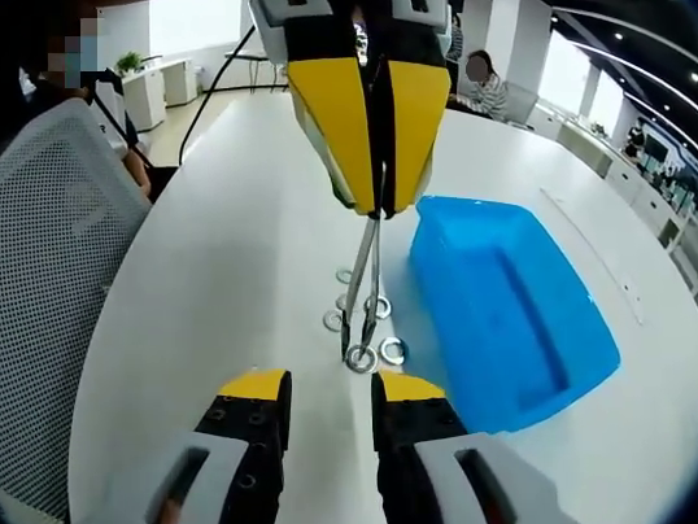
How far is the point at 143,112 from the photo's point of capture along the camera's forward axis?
214.1 centimetres

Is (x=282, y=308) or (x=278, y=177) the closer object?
(x=282, y=308)

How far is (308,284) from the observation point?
0.195 metres

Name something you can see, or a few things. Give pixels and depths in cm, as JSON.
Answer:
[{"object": "washer", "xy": [361, 359], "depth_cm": 15.8}, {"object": "table", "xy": [240, 258], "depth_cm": 20.3}, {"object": "container", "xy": [462, 362], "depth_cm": 13.9}]

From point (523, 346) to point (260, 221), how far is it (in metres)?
0.246

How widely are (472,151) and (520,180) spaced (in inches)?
4.37

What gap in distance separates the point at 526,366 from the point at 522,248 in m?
0.111

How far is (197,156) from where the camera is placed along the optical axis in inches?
12.55

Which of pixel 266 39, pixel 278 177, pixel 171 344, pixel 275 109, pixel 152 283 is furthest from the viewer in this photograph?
pixel 275 109

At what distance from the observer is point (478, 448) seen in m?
0.053

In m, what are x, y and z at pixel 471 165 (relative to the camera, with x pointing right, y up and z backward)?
(0.202, 0.155, -0.396)

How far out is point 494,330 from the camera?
0.594 ft

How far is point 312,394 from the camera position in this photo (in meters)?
0.140

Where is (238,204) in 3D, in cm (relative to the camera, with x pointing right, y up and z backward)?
(-10.9, 5.7, -25.1)

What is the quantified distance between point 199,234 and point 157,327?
0.096 m

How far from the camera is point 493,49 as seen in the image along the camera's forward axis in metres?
2.711

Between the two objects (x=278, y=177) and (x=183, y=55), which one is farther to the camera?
(x=183, y=55)

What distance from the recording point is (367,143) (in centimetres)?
7.0
